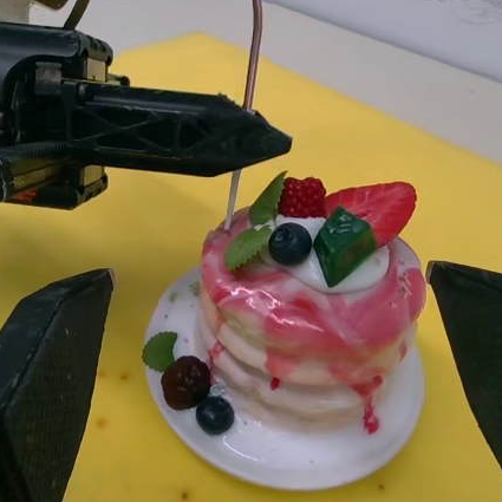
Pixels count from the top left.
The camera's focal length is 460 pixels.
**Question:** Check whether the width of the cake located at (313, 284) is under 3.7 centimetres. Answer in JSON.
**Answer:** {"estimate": false}

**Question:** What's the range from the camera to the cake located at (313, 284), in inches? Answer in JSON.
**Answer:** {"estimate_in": 6.0}

